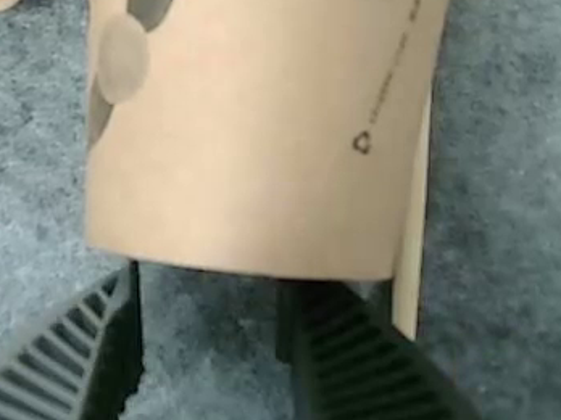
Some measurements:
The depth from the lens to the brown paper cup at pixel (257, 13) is 8.6 centimeters.
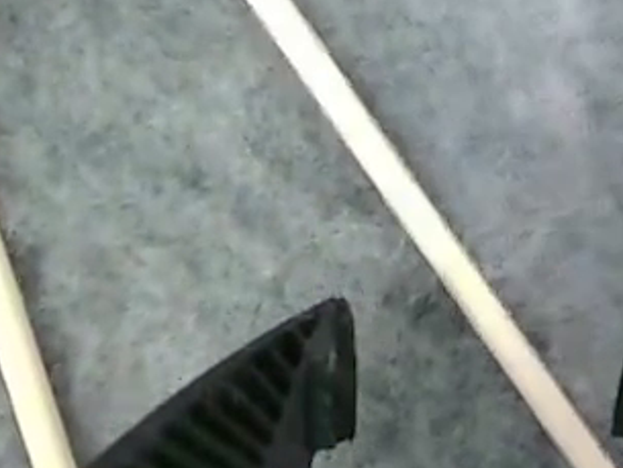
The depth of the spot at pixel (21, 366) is 15.7 centimeters.
